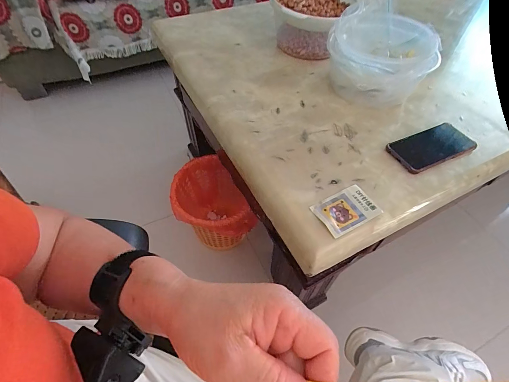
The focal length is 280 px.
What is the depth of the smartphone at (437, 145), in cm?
53.0
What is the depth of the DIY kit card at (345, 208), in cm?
44.4
